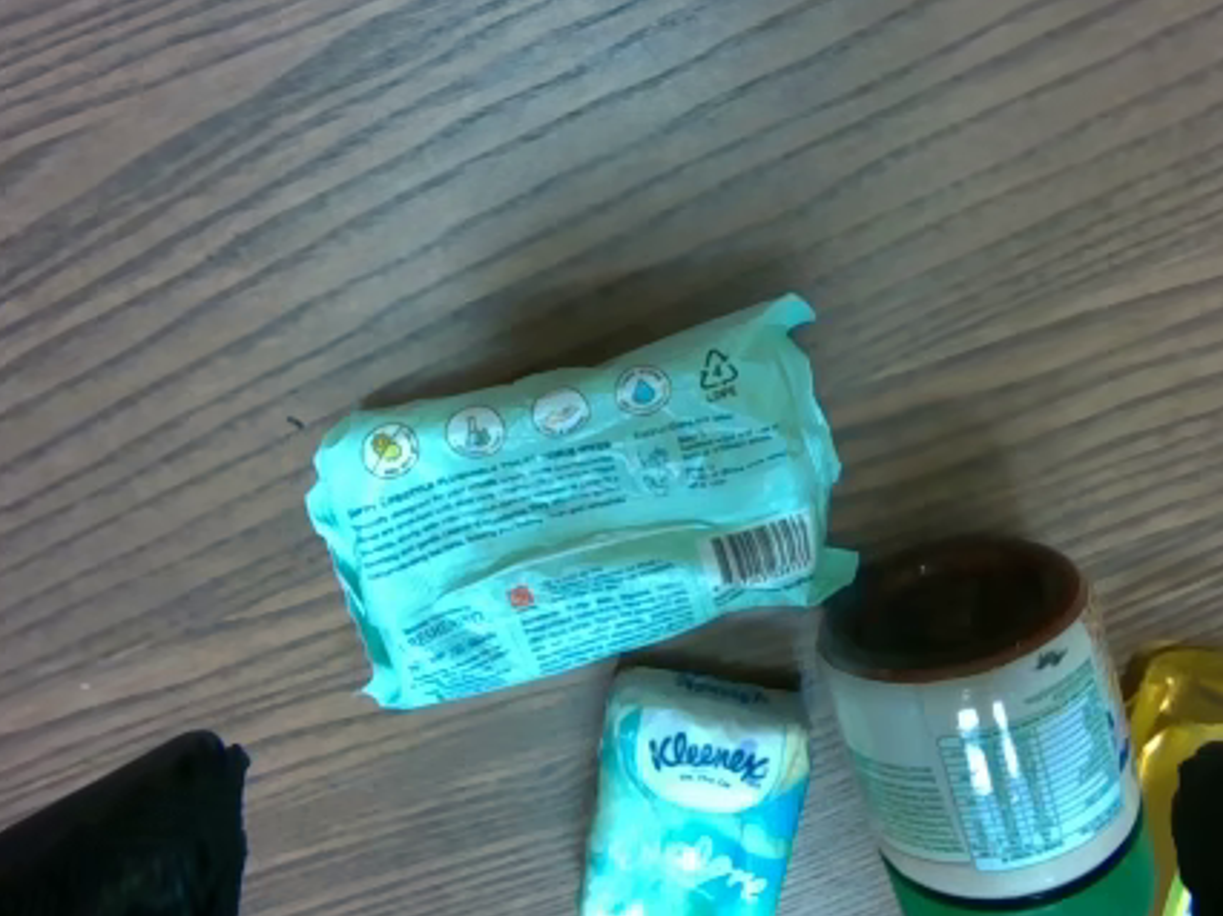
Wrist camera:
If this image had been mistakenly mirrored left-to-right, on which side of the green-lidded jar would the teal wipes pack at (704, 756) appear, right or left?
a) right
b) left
a) right
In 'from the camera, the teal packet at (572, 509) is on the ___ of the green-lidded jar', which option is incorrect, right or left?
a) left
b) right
b) right
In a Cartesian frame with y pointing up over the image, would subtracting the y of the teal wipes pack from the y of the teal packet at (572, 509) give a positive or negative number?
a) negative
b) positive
b) positive
